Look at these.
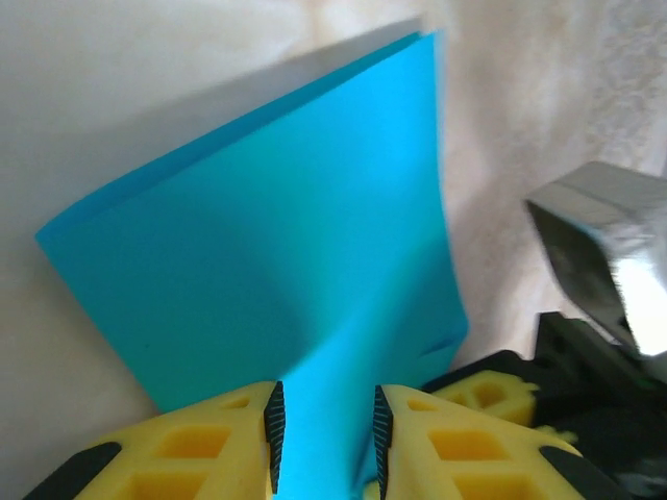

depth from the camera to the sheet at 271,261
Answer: About 0.09 m.
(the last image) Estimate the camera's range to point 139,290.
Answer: About 0.07 m.
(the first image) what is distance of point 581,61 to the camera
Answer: About 0.19 m.
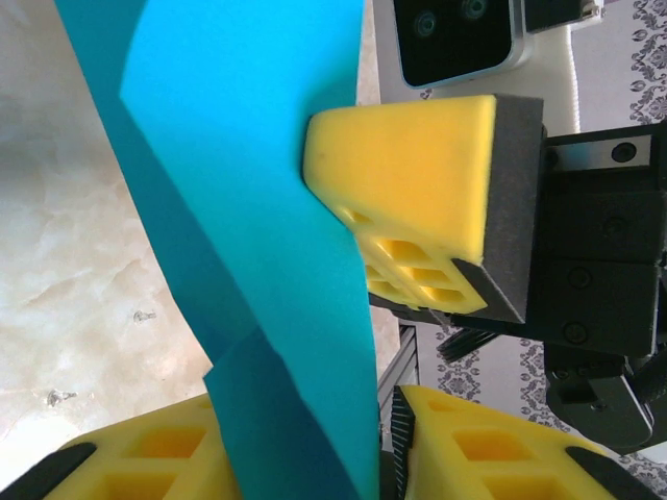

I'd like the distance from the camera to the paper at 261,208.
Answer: About 0.07 m.
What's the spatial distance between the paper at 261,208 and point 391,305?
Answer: About 0.07 m.
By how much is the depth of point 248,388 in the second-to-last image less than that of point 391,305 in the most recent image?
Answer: 0.05 m.
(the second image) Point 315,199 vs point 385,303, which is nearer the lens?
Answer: Point 315,199.
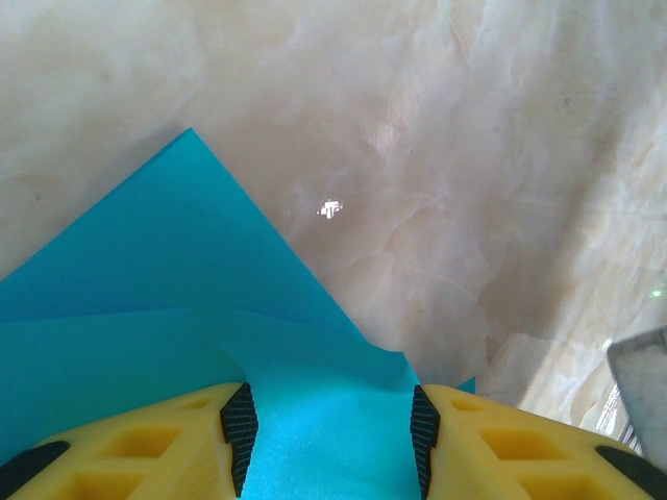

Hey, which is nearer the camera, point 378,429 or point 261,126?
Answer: Point 261,126.
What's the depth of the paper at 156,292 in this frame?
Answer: About 0.08 m.
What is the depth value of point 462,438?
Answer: About 0.07 m.
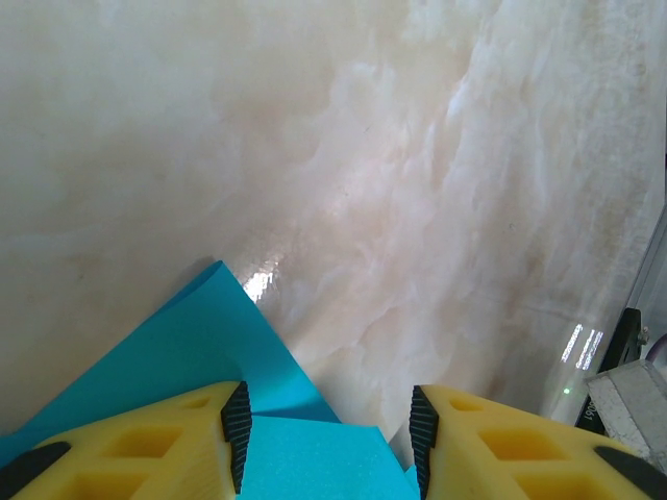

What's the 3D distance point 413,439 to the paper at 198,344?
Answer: About 0.05 m.
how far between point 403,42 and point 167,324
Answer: About 0.10 m.
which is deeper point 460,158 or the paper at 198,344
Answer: Point 460,158.
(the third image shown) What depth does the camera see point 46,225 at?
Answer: About 0.07 m.
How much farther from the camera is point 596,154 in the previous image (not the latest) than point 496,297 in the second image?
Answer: 0.08 m.
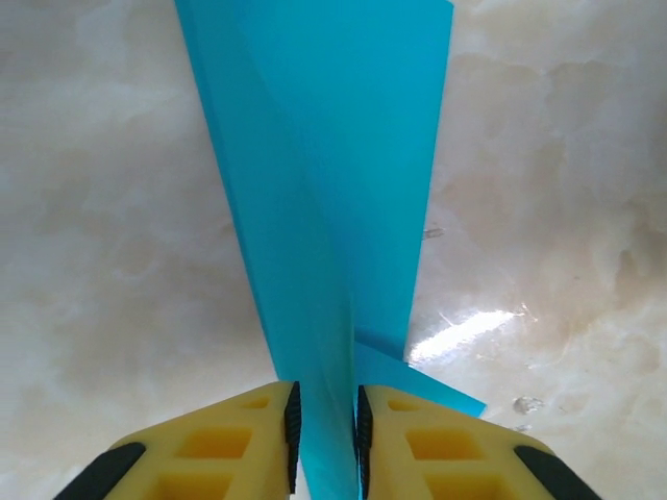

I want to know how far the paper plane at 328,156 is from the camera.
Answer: About 0.12 m.
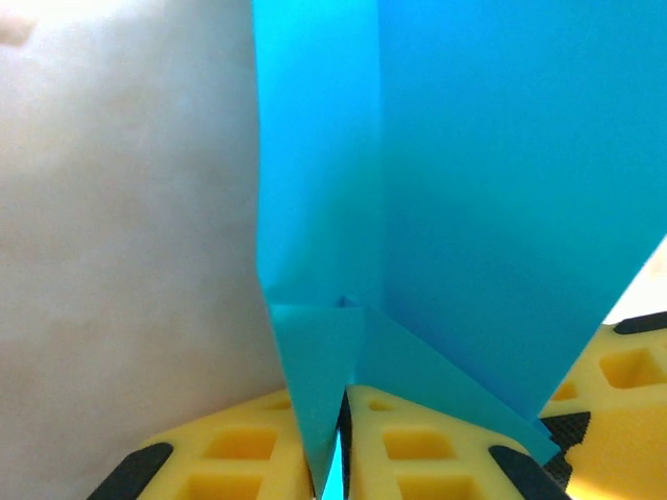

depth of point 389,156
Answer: About 0.08 m.
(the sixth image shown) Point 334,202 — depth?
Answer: About 0.08 m.
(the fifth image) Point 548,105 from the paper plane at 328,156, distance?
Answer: About 0.07 m.
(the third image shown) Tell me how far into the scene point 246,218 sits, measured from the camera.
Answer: About 0.08 m.
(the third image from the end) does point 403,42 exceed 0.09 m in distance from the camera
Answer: Yes.
